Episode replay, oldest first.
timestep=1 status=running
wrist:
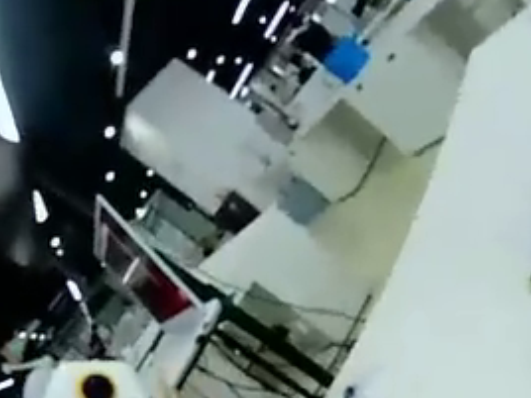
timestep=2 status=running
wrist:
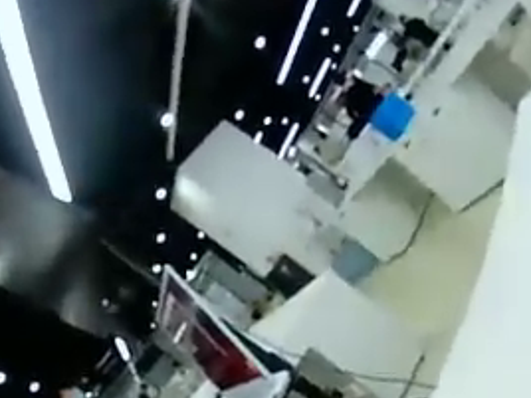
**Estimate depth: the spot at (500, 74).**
2.66 meters

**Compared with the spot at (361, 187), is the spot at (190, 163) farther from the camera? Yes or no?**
Yes

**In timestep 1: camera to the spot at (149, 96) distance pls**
4.74 meters

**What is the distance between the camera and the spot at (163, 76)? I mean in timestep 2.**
3.70 meters

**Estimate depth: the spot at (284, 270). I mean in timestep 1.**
2.06 meters

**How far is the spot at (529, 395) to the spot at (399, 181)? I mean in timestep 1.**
2.90 meters

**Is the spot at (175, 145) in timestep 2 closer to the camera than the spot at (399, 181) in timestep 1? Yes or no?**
No

